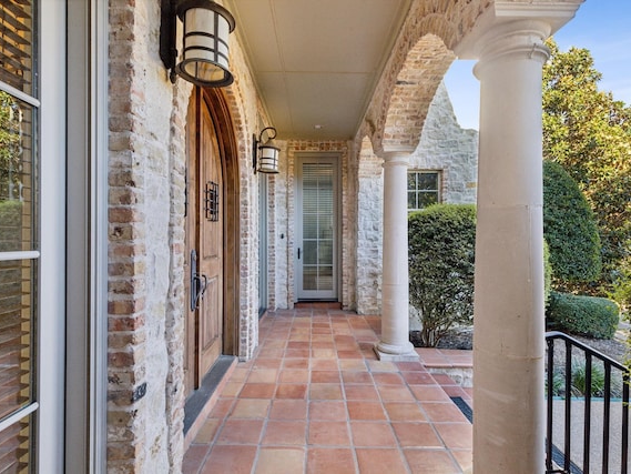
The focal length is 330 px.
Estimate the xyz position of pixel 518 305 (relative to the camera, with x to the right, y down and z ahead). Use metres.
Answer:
(0.84, 0.28, 1.36)

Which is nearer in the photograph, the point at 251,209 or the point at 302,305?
the point at 251,209

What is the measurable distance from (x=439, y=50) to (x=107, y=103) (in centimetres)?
228

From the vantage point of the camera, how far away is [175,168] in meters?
1.56

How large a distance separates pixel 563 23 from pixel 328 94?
112 inches

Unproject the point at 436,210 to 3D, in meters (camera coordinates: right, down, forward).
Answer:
(1.56, -0.34, 4.25)

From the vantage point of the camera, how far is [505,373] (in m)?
1.37

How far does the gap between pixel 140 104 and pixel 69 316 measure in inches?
31.6

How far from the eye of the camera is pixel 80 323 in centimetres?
115

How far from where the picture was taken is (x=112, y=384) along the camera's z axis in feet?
3.97

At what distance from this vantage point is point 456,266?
13.2 feet

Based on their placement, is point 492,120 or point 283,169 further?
point 283,169

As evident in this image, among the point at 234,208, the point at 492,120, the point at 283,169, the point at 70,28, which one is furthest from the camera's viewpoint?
the point at 283,169

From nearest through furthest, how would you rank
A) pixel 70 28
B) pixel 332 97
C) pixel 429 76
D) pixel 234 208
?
pixel 70 28 < pixel 429 76 < pixel 234 208 < pixel 332 97

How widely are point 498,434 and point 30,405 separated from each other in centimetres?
170

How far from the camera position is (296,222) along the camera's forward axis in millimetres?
5936

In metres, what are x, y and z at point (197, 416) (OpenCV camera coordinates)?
(-0.77, 1.18, 2.19)

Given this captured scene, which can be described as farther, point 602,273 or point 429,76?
point 602,273

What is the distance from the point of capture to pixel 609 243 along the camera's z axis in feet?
21.0

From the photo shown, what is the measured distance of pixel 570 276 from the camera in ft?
18.9

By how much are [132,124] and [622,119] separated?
1041 cm

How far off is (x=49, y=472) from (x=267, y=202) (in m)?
4.76

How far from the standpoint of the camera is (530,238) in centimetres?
135
